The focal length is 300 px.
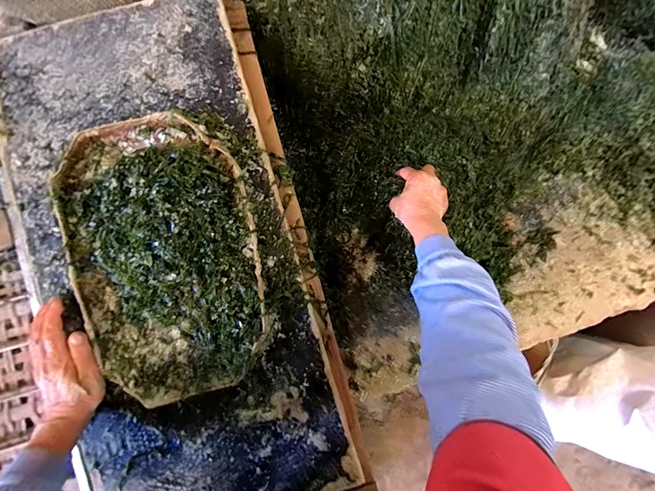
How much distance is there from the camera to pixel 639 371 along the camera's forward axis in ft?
2.179

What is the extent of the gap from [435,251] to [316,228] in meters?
0.274

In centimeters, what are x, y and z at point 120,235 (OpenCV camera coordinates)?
(-25.6, -1.2, 37.5)

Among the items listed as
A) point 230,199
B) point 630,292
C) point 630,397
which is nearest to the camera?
point 230,199

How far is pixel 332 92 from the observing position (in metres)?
0.613

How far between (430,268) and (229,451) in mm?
360

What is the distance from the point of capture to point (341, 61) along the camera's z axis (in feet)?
1.898

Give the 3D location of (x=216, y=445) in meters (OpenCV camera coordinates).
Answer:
(-0.148, 0.269, 0.406)

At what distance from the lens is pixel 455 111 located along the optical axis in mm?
647

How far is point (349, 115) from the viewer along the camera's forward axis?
62.2 cm

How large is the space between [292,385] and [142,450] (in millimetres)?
216

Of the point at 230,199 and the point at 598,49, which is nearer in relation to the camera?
the point at 230,199

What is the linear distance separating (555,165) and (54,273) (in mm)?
882

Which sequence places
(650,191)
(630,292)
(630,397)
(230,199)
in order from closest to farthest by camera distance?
(230,199)
(630,292)
(650,191)
(630,397)

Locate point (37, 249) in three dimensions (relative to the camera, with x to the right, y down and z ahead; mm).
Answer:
(-389, 6, 407)

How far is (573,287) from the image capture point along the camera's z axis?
1.706ft

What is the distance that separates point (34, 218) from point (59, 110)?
15.2 centimetres

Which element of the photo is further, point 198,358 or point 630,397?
point 630,397

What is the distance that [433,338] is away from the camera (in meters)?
0.314

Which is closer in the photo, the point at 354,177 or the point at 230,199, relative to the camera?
the point at 230,199

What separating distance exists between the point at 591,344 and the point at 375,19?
0.983m

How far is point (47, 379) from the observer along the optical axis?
0.354m

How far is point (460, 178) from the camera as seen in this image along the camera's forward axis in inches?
19.97
